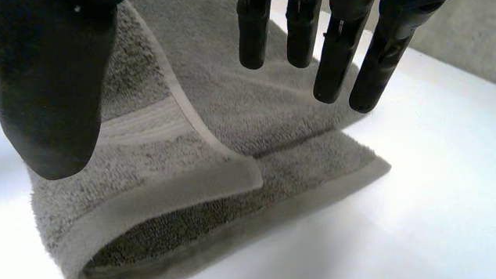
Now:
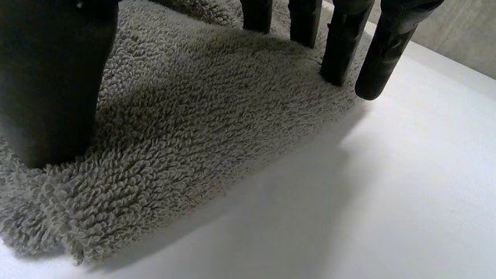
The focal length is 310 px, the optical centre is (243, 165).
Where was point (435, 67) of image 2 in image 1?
[403, 62]
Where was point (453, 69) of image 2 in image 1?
[419, 62]
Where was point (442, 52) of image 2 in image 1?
[412, 46]
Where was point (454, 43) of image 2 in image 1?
[421, 39]
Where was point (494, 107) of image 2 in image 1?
[446, 92]
